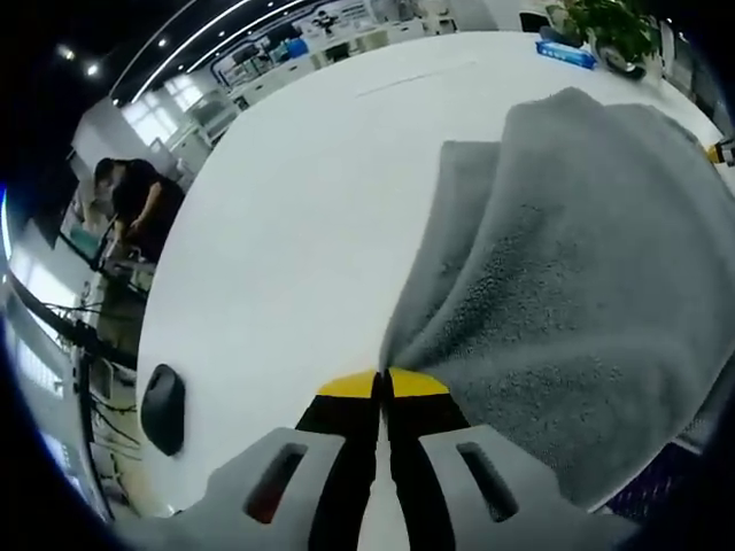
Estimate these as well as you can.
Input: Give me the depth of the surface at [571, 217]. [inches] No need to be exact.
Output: 5 in.
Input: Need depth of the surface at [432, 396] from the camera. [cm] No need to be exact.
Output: 8 cm.
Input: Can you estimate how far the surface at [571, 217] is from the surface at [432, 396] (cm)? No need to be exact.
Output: 14 cm.
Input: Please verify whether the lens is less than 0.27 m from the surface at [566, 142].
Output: Yes.
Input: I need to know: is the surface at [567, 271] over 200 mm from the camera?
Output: No.
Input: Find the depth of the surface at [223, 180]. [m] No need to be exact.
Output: 0.36 m.
